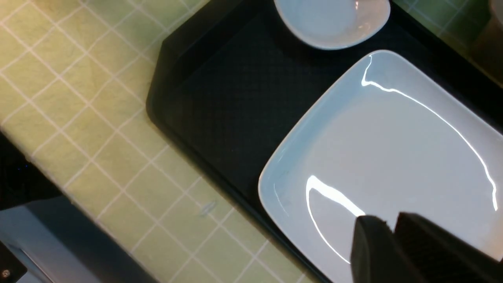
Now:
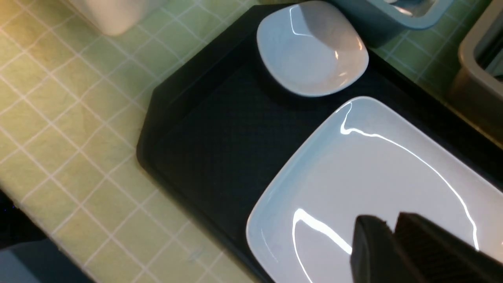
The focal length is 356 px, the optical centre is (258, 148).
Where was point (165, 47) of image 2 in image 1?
out of view
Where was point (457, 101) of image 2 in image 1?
[482, 57]
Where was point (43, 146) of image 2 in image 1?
[52, 99]
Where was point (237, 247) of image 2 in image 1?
[248, 203]
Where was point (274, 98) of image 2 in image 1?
[288, 51]
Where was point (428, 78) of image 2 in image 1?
[451, 31]
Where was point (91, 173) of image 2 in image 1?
[101, 127]
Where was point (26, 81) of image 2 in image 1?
[31, 33]
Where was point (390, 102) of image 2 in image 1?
[411, 57]
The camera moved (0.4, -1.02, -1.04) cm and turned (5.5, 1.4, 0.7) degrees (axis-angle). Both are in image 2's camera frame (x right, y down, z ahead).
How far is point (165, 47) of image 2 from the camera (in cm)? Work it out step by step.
In image 1: out of view, so can't triangulate
Depth by eye ≈ 44.6 cm
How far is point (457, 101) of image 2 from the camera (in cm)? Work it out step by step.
In image 1: (482, 57)
Lens distortion: small
With the camera's turn undone = (482, 57) rotated by (-5.5, -1.4, -0.7) degrees = (465, 91)
Disparity in y = 91 − 101 = -10 px
Pixels from centre = 91 − 148 = -57 px
Depth = (focal length × move down − pixels from centre × move ahead) ÷ disparity = (356 × (-1.02) − (-57) × (-1.04)) ÷ (-10) = (-363.12 − 59.28) ÷ (-10) = -422.4 ÷ (-10) = 42.2 cm
